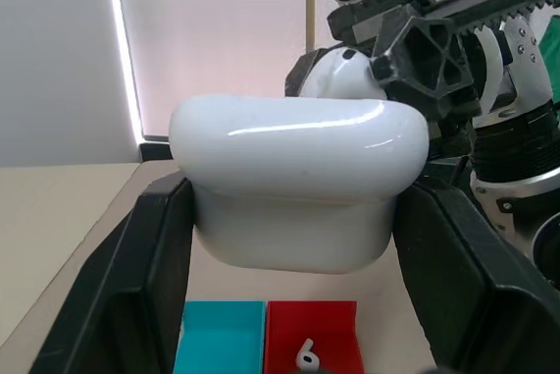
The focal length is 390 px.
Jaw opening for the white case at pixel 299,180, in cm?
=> About 4.6 cm.
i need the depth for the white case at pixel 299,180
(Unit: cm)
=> About 7.8 cm.
